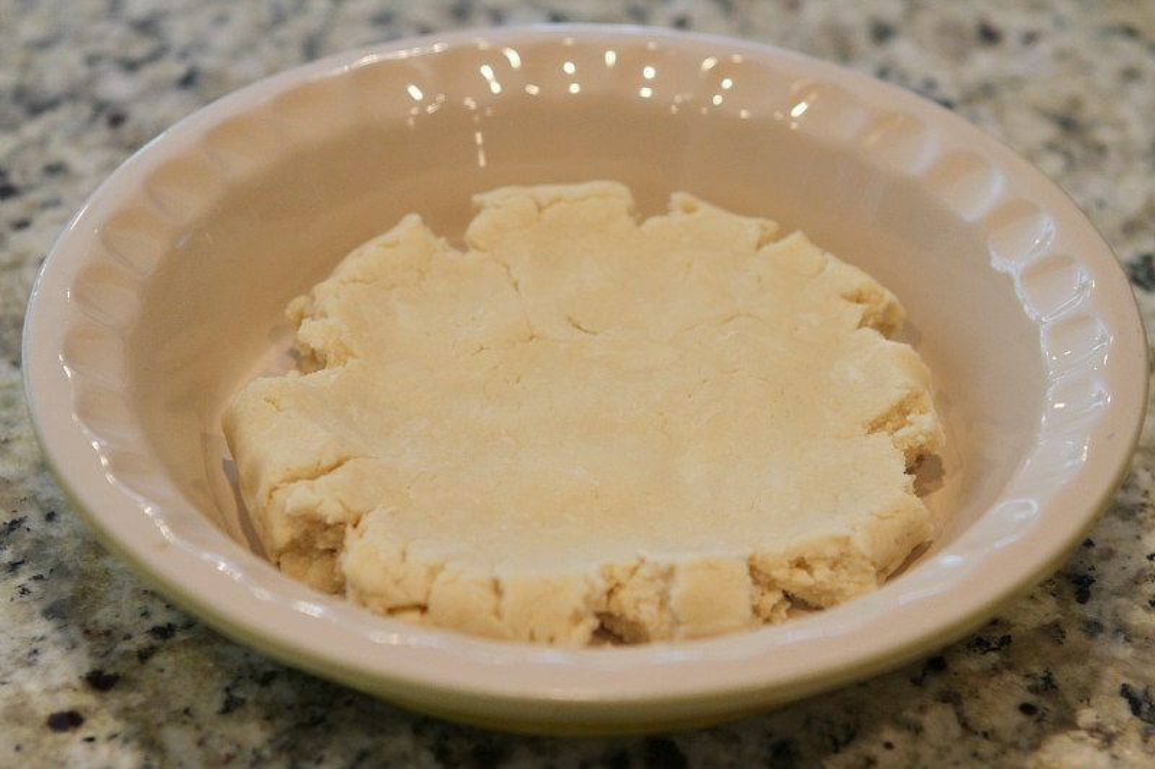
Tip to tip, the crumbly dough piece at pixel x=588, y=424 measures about 16.0 centimeters.
